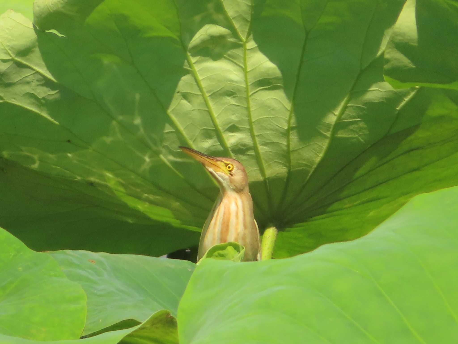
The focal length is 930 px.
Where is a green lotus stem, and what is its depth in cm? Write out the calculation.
Pixel: (268, 242)
Edges: (264, 260), (272, 227)
Apparent size = sqrt((272 - 264)^2 + (260 - 227)^2) = 34 px
True size ≈ 4.0 cm
Distance = focal length * true size / apparent size = 930 * 4.0 / 34 = 109.4 cm
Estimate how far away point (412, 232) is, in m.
0.712
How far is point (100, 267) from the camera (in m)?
0.941
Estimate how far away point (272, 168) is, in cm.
102.7
